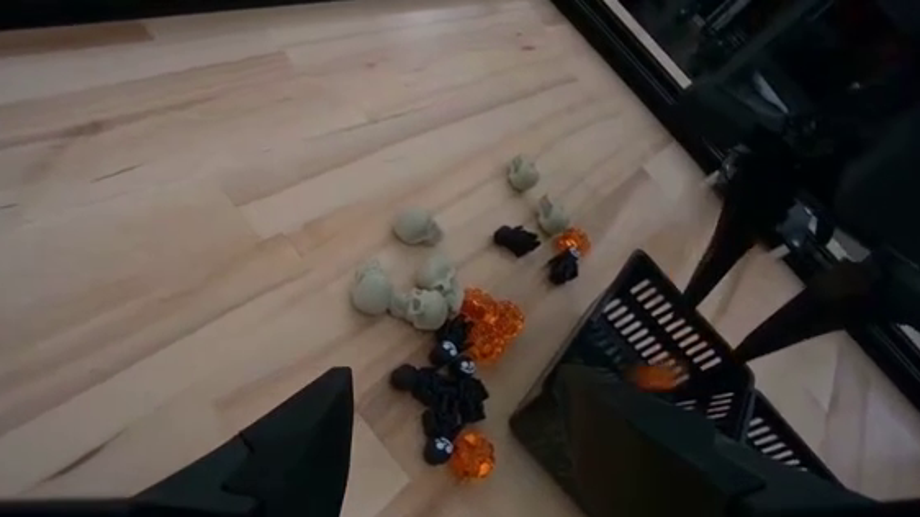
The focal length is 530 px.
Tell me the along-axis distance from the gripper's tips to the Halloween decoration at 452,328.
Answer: Approximately 6.9 in
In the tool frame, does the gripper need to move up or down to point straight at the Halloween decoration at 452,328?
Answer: Down
